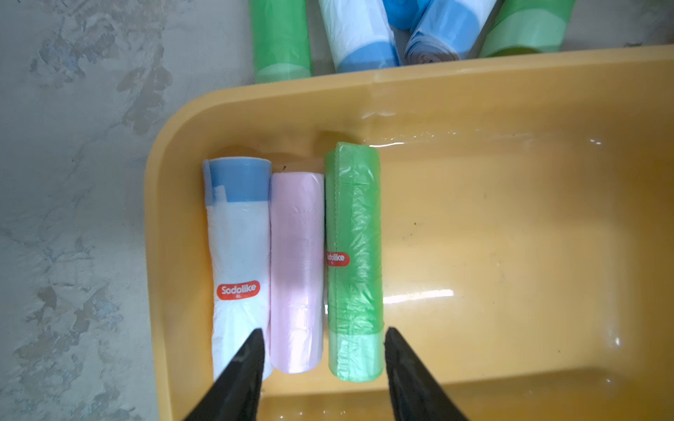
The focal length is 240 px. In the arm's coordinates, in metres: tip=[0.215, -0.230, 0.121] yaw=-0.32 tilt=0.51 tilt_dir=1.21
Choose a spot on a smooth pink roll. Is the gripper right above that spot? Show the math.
Smooth pink roll: pixel (296, 273)
Spot straight below the gripper: (323, 284)
Gap right in the picture ≈ -0.019 m
Gap up in the picture ≈ 0.007 m
Picture right, in the arm's axes = (cos(yaw), sin(yaw)) = (cos(-0.32), sin(-0.32)) = (0.949, -0.315)
Picture up, in the arm's axes = (-sin(yaw), cos(yaw)) = (0.315, 0.949)
Move = gap right · picture right + gap up · picture up = -0.019 · (0.949, -0.315) + 0.007 · (0.315, 0.949) = (-0.016, 0.013) m
Goal = tip + move = (0.215, -0.230) + (-0.016, 0.013) = (0.199, -0.217) m
Distance to move = √((-0.016)² + 0.013²) = 0.021 m
Lined up (within 0.02 m)? 0.021 ≥ 0.02, so no
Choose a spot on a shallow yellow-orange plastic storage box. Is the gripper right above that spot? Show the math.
Shallow yellow-orange plastic storage box: pixel (157, 255)
Spot straight below the gripper: (323, 284)
Gap right in the picture ≈ -0.092 m
Gap up in the picture ≈ 0.025 m
Picture right, in the arm's axes = (cos(yaw), sin(yaw)) = (cos(-0.32), sin(-0.32)) = (0.949, -0.315)
Picture up, in the arm's axes = (-sin(yaw), cos(yaw)) = (0.315, 0.949)
Move = gap right · picture right + gap up · picture up = -0.092 · (0.949, -0.315) + 0.025 · (0.315, 0.949) = (-0.079, 0.053) m
Goal = tip + move = (0.215, -0.230) + (-0.079, 0.053) = (0.136, -0.177) m
Distance to move = √((-0.079)² + 0.053²) = 0.095 m
Lined up (within 0.02 m)? 0.095 ≥ 0.02, so no
